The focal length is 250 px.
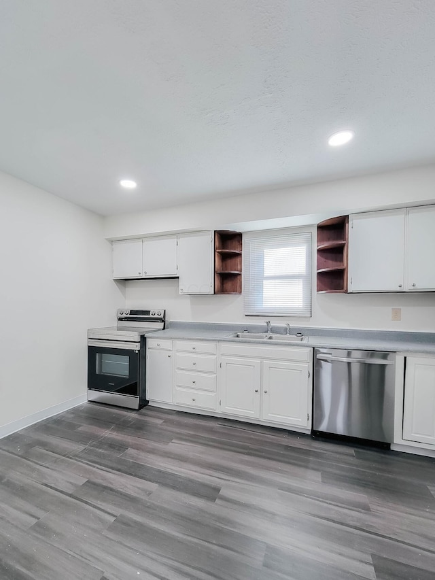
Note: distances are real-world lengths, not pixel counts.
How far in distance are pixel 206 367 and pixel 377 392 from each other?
1.69 meters

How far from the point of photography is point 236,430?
2.65 metres

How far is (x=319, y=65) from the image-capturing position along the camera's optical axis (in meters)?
1.33

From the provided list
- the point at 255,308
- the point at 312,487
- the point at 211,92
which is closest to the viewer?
the point at 211,92

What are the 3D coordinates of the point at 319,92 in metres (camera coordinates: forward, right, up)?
(1.50, 0.60, 1.16)

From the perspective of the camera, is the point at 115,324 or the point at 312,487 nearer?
the point at 312,487

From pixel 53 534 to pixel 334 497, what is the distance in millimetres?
1759

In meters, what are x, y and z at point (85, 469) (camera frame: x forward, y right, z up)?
(2.00, -1.04, -1.41)

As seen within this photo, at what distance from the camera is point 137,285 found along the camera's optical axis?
13.1 feet

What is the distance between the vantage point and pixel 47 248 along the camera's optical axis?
2.89m

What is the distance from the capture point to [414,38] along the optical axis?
3.88 feet

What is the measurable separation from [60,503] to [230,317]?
2392 millimetres

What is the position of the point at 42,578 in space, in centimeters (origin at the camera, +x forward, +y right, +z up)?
(122, -84, -139)

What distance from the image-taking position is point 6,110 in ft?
5.38

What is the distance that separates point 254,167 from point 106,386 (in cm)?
309

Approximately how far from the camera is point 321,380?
8.04 feet

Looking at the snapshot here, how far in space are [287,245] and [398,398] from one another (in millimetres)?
1938

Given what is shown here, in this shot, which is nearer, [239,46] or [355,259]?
[239,46]

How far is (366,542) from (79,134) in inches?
126

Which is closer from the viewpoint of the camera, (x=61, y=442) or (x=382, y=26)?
(x=382, y=26)

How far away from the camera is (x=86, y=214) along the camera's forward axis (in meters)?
3.43

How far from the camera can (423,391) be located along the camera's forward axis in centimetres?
219

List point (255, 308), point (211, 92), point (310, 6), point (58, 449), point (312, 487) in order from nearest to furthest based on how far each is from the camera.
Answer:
1. point (310, 6)
2. point (211, 92)
3. point (312, 487)
4. point (58, 449)
5. point (255, 308)
